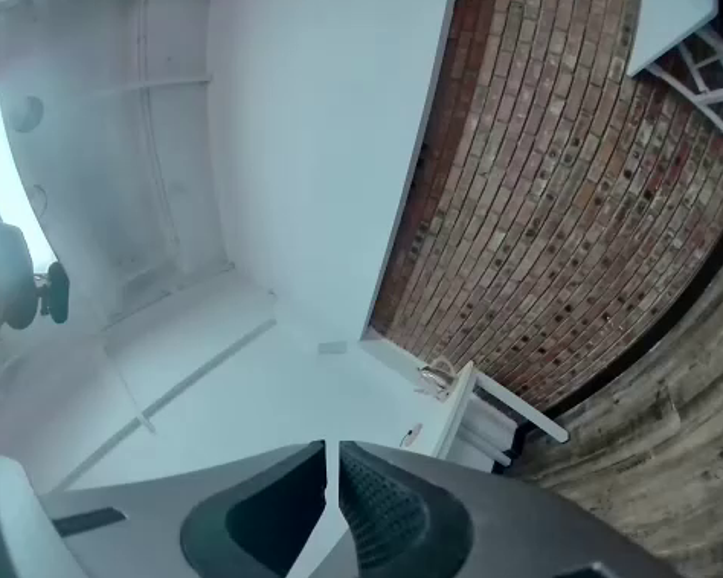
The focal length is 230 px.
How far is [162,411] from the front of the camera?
1004 mm

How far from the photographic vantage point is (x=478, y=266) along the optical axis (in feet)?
3.694

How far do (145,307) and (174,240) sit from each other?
2.202 ft

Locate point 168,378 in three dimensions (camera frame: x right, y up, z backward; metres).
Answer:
(-1.290, -0.572, -1.138)

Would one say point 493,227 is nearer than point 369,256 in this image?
Yes

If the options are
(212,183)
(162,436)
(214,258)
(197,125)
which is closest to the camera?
(162,436)

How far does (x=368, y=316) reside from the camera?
1532 mm

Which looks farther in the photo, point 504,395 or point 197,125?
point 197,125

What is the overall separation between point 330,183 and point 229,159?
3.239ft

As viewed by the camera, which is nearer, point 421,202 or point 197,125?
point 421,202

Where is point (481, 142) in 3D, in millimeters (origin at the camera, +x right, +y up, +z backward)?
(517, 630, -885)

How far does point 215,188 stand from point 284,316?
1338mm

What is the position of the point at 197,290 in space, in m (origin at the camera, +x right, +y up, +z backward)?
(-1.521, 0.029, -1.832)

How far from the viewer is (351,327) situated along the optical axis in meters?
1.626

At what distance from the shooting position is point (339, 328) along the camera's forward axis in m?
1.707

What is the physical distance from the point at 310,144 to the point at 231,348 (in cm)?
144.6

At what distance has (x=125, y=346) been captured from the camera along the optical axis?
119.3 centimetres

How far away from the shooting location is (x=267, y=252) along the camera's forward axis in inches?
69.89

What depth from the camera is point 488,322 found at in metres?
1.202

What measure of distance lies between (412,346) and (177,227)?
2173 mm

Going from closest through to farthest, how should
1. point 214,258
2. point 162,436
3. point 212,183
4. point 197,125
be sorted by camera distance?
point 162,436, point 197,125, point 212,183, point 214,258

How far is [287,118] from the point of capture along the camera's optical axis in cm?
114.2

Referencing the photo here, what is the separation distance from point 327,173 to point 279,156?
0.380 metres
